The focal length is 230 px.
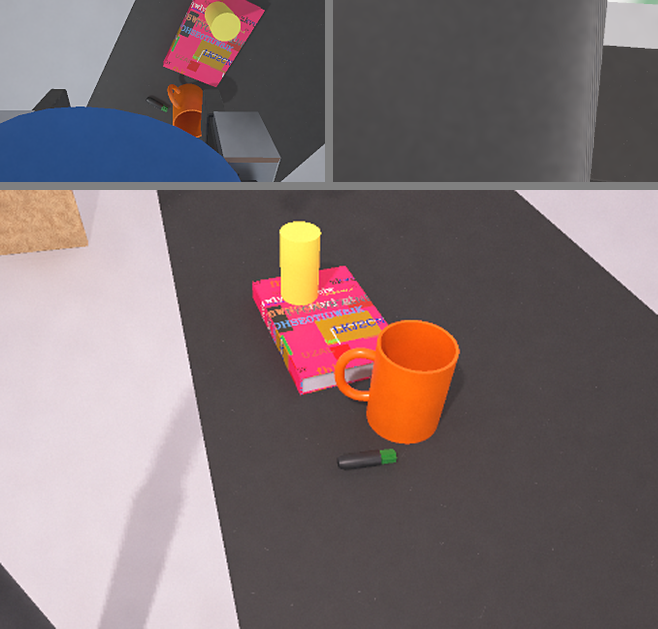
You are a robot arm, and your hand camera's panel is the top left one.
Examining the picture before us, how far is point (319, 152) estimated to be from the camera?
6.081 ft

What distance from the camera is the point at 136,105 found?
0.561 metres

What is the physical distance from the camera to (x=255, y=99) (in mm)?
538

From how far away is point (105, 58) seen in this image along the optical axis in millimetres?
1469

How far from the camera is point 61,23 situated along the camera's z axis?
1.356m
